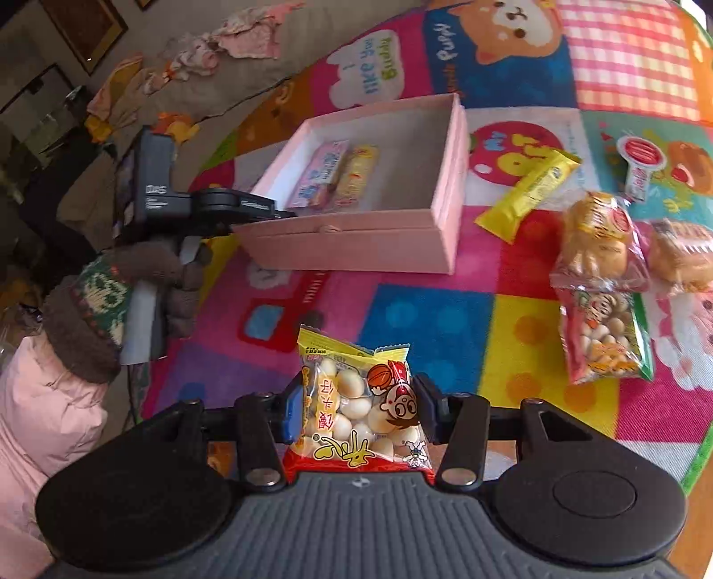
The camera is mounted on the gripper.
Question: Along the viewing direction, how far away is the yellow wrapped bar at (530, 187)?
Answer: Approximately 25.4 cm.

Question: What's the as-the-crow-flies distance from the bagged bun at (597, 235) to the point at (195, 303)?
Answer: Approximately 31.2 cm.

Question: Which is farther out, the point at (372, 32) or the bagged bun at (597, 235)?
Answer: The point at (372, 32).

Question: More than 20 cm between the camera and the point at (524, 168)? Return a boolean.
Answer: True

Question: camera to the point at (126, 305) distance pls
Answer: Approximately 21.2 cm.

Question: For the point at (130, 76) and the point at (385, 340), how much farther from the camera is the first?
Answer: Approximately 98.9 cm.

Question: Can you tell if the point at (555, 313) is more than 9 cm away from the camera? Return a boolean.
Answer: True

